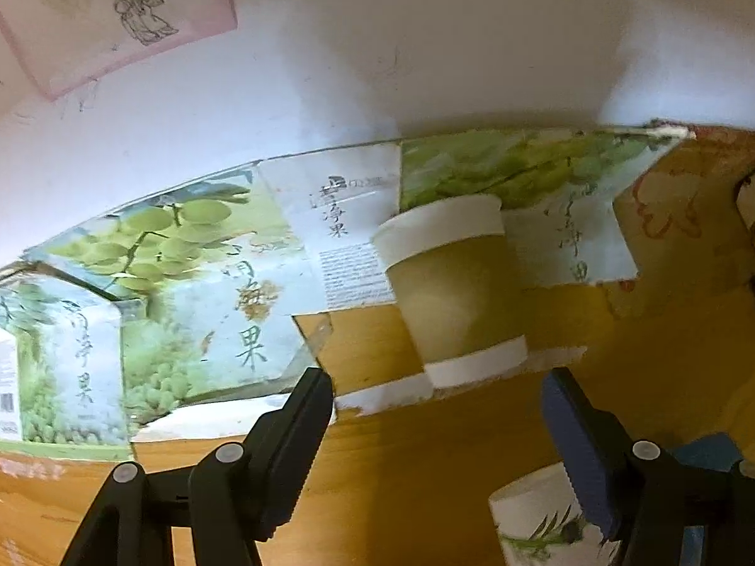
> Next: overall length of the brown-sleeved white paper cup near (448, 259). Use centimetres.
8.6
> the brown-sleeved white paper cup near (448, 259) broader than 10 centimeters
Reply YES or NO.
NO
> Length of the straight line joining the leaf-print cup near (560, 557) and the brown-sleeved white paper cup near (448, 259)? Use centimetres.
15.3
